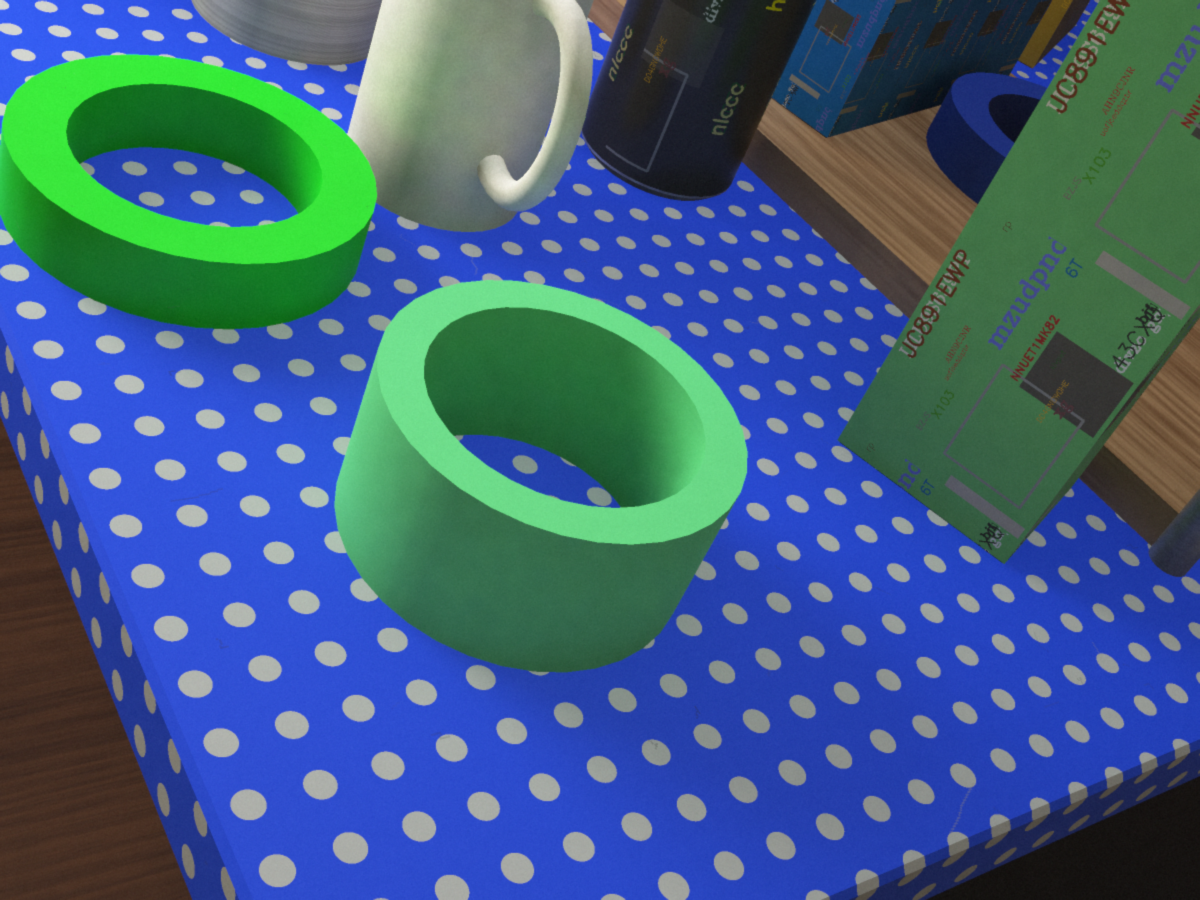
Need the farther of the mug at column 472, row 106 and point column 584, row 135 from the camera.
point column 584, row 135

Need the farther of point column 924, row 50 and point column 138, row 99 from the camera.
point column 924, row 50

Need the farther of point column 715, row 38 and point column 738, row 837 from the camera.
point column 715, row 38

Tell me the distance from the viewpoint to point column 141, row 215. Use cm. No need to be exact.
41

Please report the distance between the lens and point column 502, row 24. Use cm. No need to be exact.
45

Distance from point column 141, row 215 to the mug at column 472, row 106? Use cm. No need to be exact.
12

